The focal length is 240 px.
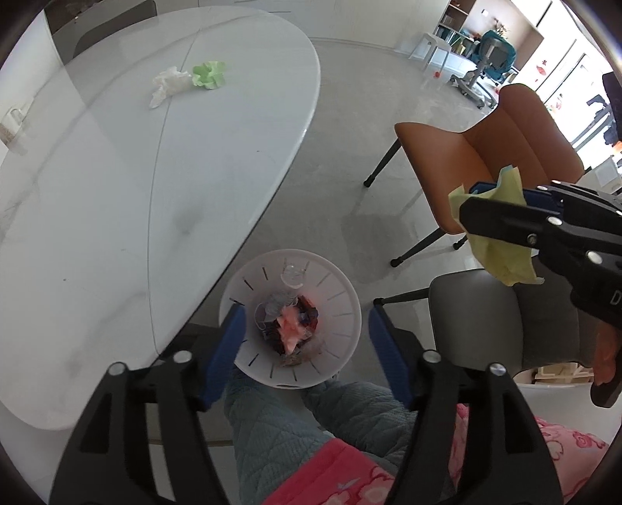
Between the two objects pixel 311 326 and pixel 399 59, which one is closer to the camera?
pixel 311 326

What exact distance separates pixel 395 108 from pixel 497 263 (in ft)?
5.897

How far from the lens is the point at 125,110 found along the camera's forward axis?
0.788 ft

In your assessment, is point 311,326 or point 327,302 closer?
point 327,302

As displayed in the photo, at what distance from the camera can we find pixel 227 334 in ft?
0.307

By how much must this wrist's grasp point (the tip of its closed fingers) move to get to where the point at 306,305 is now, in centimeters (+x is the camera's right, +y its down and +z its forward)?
(0.1, 10.5, 48.9)

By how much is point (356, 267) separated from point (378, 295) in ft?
0.515

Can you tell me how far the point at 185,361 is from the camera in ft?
0.237

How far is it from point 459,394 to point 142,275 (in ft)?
0.787

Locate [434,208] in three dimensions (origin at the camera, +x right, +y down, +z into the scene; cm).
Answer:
(39.4, -13.8, 65.6)

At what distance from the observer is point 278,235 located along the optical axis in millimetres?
1024

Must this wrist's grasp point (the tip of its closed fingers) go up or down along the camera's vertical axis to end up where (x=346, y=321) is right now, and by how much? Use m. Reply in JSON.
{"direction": "down", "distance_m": 0.104}

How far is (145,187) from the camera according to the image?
0.207 meters

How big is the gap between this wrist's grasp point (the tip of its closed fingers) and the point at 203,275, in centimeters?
10.8

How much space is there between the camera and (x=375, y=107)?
139.5 centimetres

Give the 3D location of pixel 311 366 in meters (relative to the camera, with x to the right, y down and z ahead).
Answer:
(0.011, 0.237, 0.458)

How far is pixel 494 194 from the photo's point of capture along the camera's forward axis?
0.092 meters

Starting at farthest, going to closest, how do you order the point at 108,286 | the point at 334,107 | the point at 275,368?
the point at 334,107, the point at 275,368, the point at 108,286

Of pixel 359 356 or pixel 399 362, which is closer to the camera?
pixel 399 362

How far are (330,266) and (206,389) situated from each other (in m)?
0.387

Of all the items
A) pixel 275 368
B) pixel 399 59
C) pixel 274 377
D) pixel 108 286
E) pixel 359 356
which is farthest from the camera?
pixel 399 59

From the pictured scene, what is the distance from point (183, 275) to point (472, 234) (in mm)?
214

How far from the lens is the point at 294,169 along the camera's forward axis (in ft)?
3.709

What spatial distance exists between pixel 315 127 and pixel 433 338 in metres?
1.297

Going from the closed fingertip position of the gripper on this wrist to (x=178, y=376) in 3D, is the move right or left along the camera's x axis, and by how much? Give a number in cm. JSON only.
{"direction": "left", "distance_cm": 4.3}

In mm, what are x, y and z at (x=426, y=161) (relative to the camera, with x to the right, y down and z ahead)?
(398, -304, 682)

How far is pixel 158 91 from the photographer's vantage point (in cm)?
23.0
